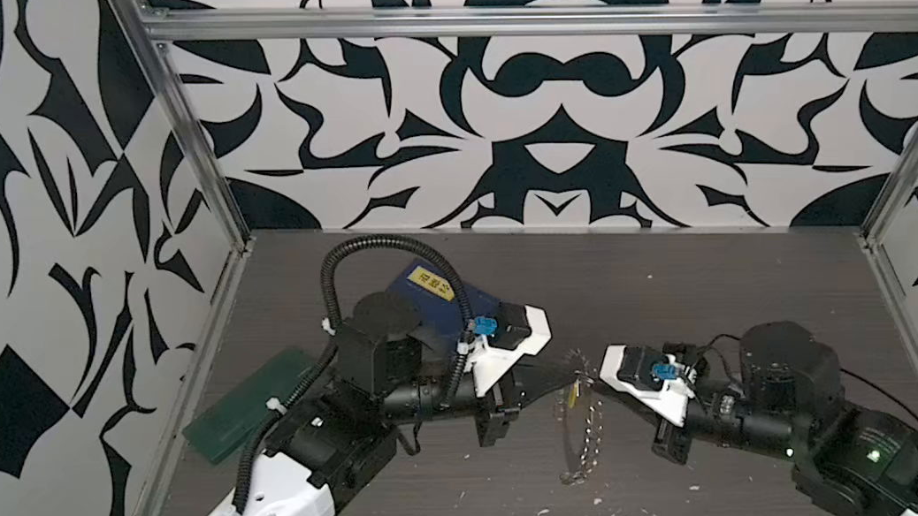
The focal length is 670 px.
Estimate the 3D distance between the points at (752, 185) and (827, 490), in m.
0.81
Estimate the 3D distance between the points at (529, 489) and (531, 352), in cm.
41.7
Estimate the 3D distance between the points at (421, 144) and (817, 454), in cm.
82.3
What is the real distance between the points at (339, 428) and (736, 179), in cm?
89.2
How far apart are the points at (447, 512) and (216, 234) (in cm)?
71.5
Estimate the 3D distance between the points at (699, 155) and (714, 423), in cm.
70.3
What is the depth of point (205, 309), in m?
1.18
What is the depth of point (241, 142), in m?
1.12
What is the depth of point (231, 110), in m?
1.08
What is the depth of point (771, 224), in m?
1.28
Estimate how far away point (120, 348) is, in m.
0.93
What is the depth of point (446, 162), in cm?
115.5
